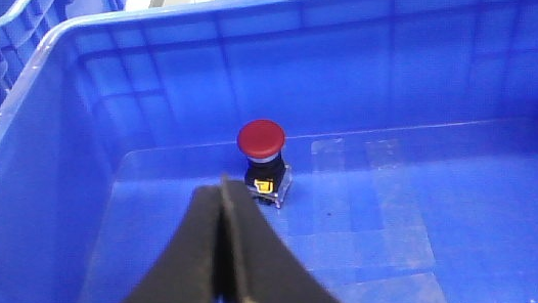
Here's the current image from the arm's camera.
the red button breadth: 38mm.
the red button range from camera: 406mm.
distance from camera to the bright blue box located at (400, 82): 441mm.
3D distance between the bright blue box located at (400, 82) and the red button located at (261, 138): 137mm.
